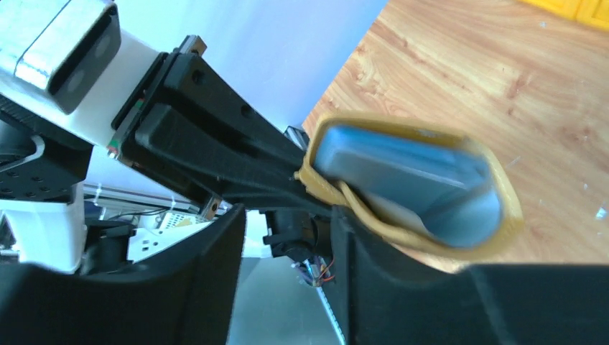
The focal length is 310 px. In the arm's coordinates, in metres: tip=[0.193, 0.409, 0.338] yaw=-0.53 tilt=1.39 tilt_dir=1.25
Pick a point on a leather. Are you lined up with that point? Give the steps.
Leather: at (404, 236)
Spot straight below the gripper: (509, 268)
Error right in the image ≈ 0.045 m (measured parallel to the ground, though from here the point appears left of the landing spot)
Error up in the image ≈ -0.015 m (measured parallel to the ground, though from here the point appears above the landing spot)
Image right, in the arm's axes = (cos(yaw), sin(yaw)) = (cos(-0.53), sin(-0.53)) = (0.863, -0.506)
Image up, in the arm's axes = (-sin(yaw), cos(yaw)) = (0.506, 0.863)
Move = error right · image right + error up · image up = 0.045 · (0.863, -0.506) + (-0.015) · (0.506, 0.863) = (0.031, -0.036) m
Target = tip + move = (0.193, 0.409) + (0.031, -0.036) = (0.224, 0.373) m
Length of the move = √(0.031² + (-0.036)²) = 0.048 m
Lined up (within 0.02 m)? 0.048 ≥ 0.02, so no
